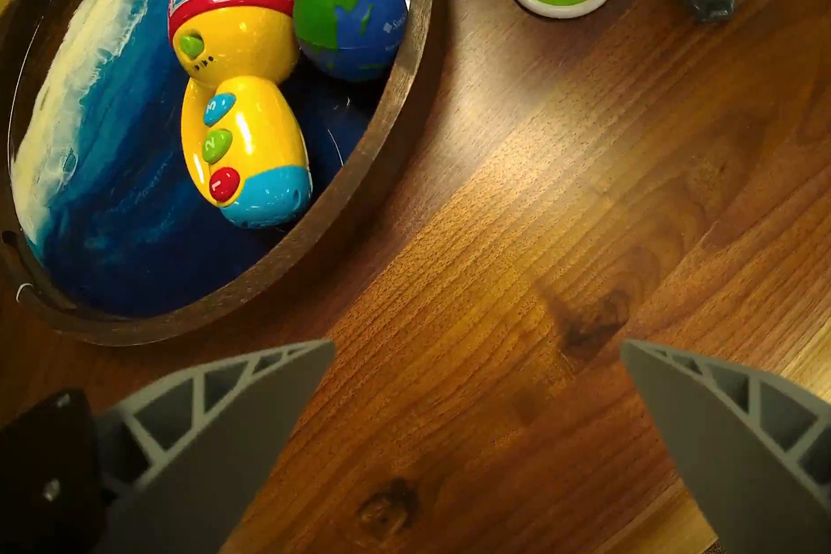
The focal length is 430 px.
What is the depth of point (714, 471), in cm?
7.3
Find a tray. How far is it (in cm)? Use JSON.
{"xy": [400, 132], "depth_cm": 24.1}
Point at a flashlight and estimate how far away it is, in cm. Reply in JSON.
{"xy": [239, 94], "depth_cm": 22.0}
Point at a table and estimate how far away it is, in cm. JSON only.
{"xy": [586, 217], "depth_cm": 25.5}
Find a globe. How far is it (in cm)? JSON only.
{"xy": [350, 19], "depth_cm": 20.9}
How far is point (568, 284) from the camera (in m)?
0.252
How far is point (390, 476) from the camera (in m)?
0.250
